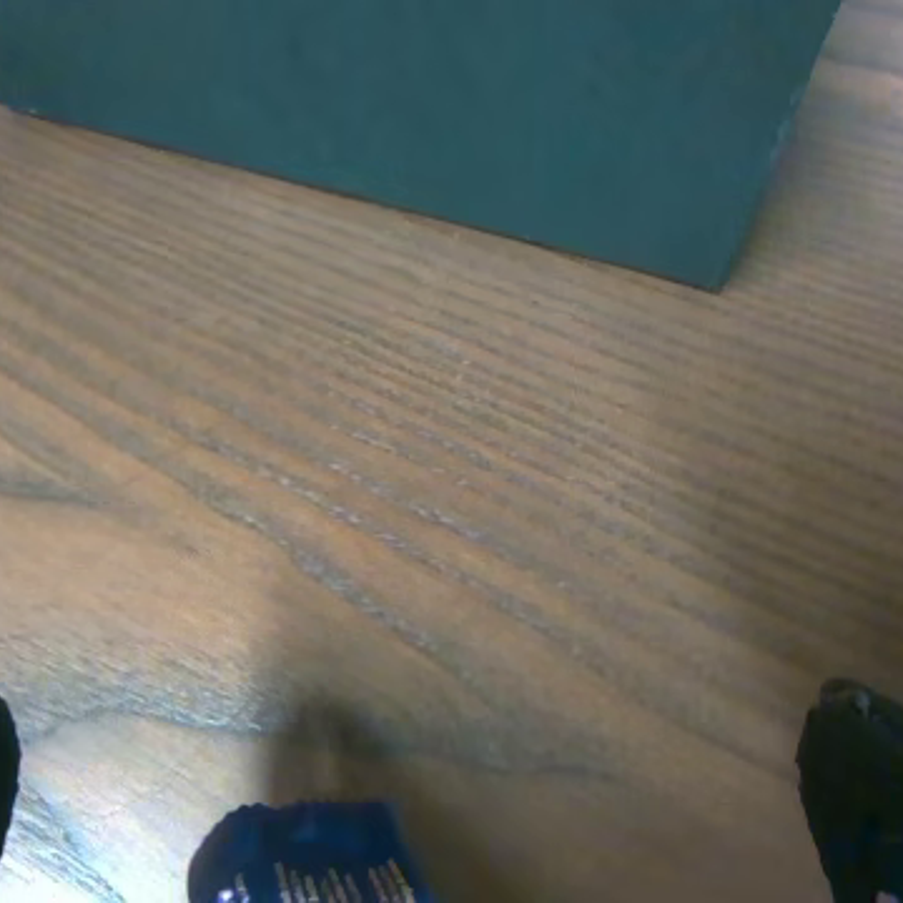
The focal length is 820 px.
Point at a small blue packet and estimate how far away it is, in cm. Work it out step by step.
Position in the image: (312, 851)
Edge pixels: (196, 852), (407, 852)
Apparent span = 407 - 196 = 211 px
True span ≈ 3.2 cm
Depth = focal length · true span / apparent span = 820 · 3.2 / 211 = 12.4 cm
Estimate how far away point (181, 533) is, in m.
0.17
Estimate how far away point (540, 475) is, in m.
0.17
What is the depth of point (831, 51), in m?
0.22
